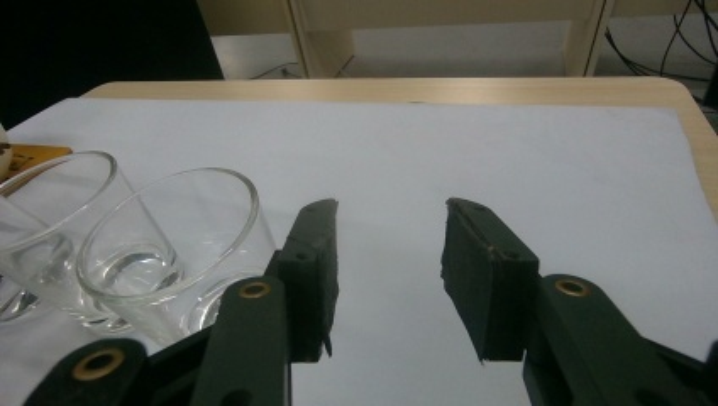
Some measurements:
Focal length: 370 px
### Where along the depth axis is point 474,186, counting from the camera? Answer in a sentence.
The distance from the camera to point 474,186 comes out to 26.2 centimeters.

### Where along the depth axis is point 347,388, counting from the camera? Answer in a sentence.
The distance from the camera to point 347,388 comes out to 17.3 centimeters.

### Where along the depth axis is point 102,298, counting from the camera? Answer in a sentence.
The distance from the camera to point 102,298 comes out to 12.5 centimeters.

### Where along the depth axis is point 497,197, counting from the camera? Answer in a sentence.
The distance from the camera to point 497,197 comes out to 25.1 centimeters.

### Where along the depth axis is point 210,71, counting from the camera? Answer in a sentence.
The distance from the camera to point 210,71 comes out to 149.7 centimeters.

### Where along the depth axis is point 695,97, counting from the camera? Answer in a sentence.
The distance from the camera to point 695,97 comes out to 138.2 centimeters.

